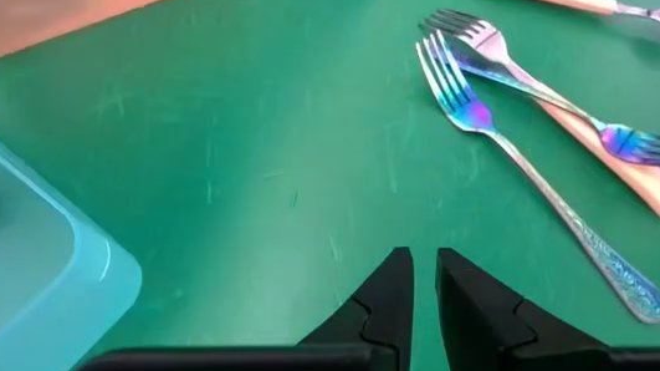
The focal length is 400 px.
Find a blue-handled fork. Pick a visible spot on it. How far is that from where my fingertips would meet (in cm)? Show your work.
Where the fingertips would meet: pixel (424, 266), depth ≈ 11.0 cm
Blue-handled fork: pixel (466, 111), depth ≈ 25.0 cm
Forward = object depth - fingertip depth = 25.0 - 11.0 = 14.0 cm
Right of the fingertips ≈ 3.9 cm
Down from the fingertips ≈ -7.1 cm
Total distance = √(forward² + right² + down²) = √(14.0² + 3.9² + (-7.1)²) = 16.2 cm
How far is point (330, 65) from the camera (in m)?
0.26
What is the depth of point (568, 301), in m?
0.21
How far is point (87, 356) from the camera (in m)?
0.19
